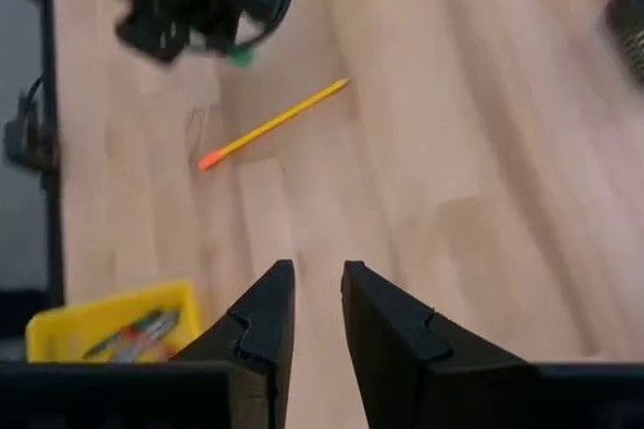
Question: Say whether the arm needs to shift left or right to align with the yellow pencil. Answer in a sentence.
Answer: Pretty sure it's left.

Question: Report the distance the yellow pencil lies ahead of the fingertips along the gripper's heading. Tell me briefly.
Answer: 32.0cm.

